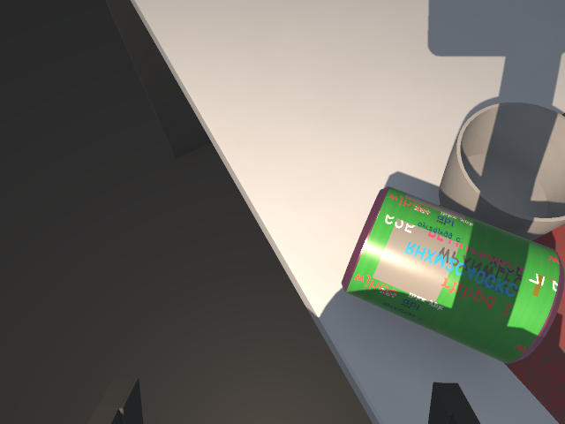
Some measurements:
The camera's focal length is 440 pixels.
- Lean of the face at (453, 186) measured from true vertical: 5 deg
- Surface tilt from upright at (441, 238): 88 deg
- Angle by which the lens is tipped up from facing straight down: 26 deg
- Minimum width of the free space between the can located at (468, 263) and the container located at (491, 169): 0.6 centimetres
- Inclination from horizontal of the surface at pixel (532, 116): 87 deg
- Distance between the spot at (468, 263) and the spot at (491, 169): 13.6 centimetres
